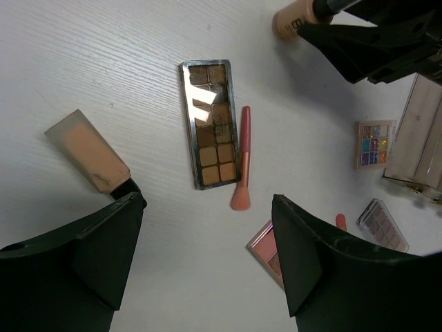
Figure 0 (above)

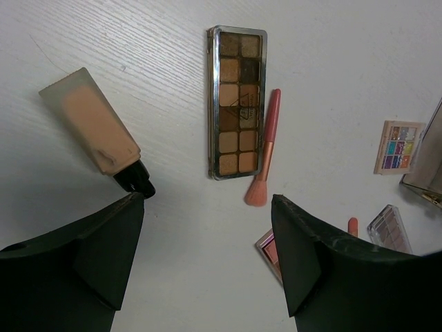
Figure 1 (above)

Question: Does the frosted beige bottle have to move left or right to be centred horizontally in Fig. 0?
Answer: left

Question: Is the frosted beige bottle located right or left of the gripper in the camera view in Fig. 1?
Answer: left

